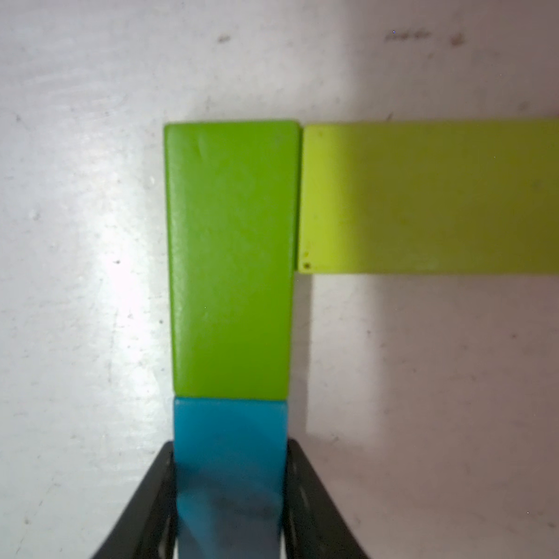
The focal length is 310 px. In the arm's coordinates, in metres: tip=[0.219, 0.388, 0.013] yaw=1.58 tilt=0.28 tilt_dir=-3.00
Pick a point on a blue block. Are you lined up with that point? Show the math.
Blue block: at (231, 422)
Where the gripper would land: (237, 457)
Gap right in the picture ≈ -0.001 m
Gap up in the picture ≈ 0.020 m
Picture right, in the arm's axes = (cos(yaw), sin(yaw)) = (cos(1.58), sin(1.58)) = (-0.009, 1.000)
Picture up, in the arm's axes = (-sin(yaw), cos(yaw)) = (-1.000, -0.009)
Move = gap right × picture right + gap up × picture up = -0.001 × (-0.009, 1.000) + 0.020 × (-1.000, -0.009) = (-0.020, -0.001) m
New position = tip + move = (0.219, 0.388) + (-0.020, -0.001) = (0.199, 0.387) m
Distance to move = √((-0.020)² + (-0.001)²) = 0.02002 m
Lined up (within 0.02 m)? 0.02002 ≥ 0.02, so no
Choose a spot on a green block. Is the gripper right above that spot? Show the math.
Green block: at (233, 257)
Where the gripper would land: (237, 457)
Gap right in the picture ≈ 0.000 m
Gap up in the picture ≈ 0.058 m
Picture right, in the arm's axes = (cos(yaw), sin(yaw)) = (cos(1.58), sin(1.58)) = (-0.009, 1.000)
Picture up, in the arm's axes = (-sin(yaw), cos(yaw)) = (-1.000, -0.009)
Move = gap right × picture right + gap up × picture up = 0.000 × (-0.009, 1.000) + 0.058 × (-1.000, -0.009) = (-0.058, -0.001) m
New position = tip + move = (0.219, 0.388) + (-0.058, -0.001) = (0.161, 0.387) m
Distance to move = √((-0.058)² + (-0.001)²) = 0.058 m
Lined up (within 0.02 m)? 0.058 ≥ 0.02, so no
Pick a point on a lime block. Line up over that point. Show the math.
Lime block: at (445, 194)
Where the gripper would land: (237, 457)
Gap right in the picture ≈ 0.045 m
Gap up in the picture ≈ 0.072 m
Picture right, in the arm's axes = (cos(yaw), sin(yaw)) = (cos(1.58), sin(1.58)) = (-0.009, 1.000)
Picture up, in the arm's axes = (-sin(yaw), cos(yaw)) = (-1.000, -0.009)
Move = gap right × picture right + gap up × picture up = 0.045 × (-0.009, 1.000) + 0.072 × (-1.000, -0.009) = (-0.072, 0.044) m
New position = tip + move = (0.219, 0.388) + (-0.072, 0.044) = (0.147, 0.432) m
Distance to move = √((-0.072)² + 0.044²) = 0.084 m
Lined up before the move (within 0.02 m)? 0.084 ≥ 0.02, so no
